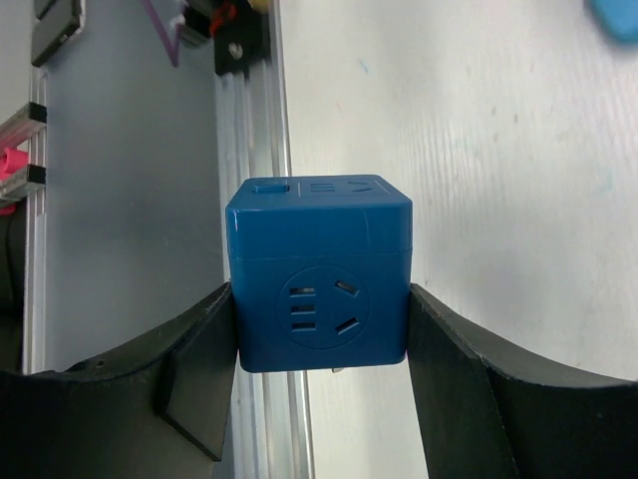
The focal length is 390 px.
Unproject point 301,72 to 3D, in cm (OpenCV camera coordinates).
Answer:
(-2.3, -16.0, 36.0)

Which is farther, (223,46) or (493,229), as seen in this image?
(223,46)

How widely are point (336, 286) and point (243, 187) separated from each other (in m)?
0.054

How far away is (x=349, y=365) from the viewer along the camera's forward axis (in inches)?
5.31

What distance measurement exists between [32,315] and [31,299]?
2.8 centimetres

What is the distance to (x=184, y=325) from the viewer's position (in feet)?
0.330

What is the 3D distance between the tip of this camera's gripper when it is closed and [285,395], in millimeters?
227

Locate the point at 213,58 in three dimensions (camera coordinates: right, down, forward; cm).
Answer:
(-12.4, -20.5, 42.7)

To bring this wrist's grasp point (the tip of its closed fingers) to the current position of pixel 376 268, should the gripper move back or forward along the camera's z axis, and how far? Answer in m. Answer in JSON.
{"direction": "back", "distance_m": 0.021}

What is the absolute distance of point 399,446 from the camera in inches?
11.18

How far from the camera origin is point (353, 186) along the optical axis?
0.148 metres

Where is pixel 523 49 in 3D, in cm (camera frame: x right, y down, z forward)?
(12.9, -12.8, 25.3)

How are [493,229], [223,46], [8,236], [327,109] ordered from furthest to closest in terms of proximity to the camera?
1. [8,236]
2. [223,46]
3. [327,109]
4. [493,229]

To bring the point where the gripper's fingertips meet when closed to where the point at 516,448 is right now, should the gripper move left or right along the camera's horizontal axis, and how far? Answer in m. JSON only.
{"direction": "right", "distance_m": 0.033}

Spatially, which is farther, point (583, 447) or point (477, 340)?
point (477, 340)

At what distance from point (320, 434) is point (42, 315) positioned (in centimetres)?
55.6

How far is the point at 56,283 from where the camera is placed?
609 mm

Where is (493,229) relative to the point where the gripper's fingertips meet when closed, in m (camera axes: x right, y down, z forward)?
(0.111, -0.029, 0.108)

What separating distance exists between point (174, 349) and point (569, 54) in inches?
10.88

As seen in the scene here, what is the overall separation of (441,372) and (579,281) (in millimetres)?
175

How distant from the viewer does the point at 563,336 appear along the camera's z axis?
0.758 ft

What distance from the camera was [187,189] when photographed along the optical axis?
43.7 centimetres

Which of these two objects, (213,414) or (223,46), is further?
(223,46)

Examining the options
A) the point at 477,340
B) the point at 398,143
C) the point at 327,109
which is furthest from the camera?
the point at 327,109

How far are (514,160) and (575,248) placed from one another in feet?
0.218

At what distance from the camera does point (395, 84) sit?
0.305 metres

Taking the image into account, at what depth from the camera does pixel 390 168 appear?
30.3 cm
